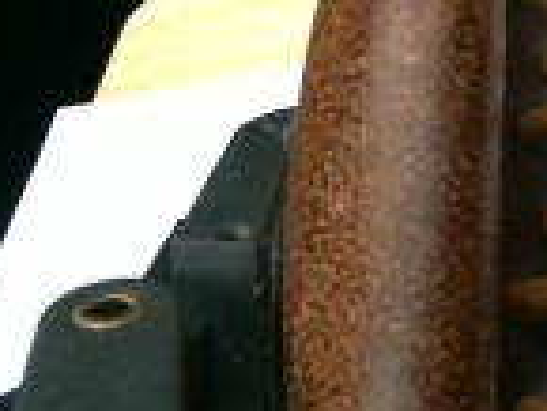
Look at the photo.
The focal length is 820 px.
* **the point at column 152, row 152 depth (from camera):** 468 millimetres
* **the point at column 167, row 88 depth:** 487 millimetres
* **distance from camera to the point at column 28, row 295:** 498 millimetres
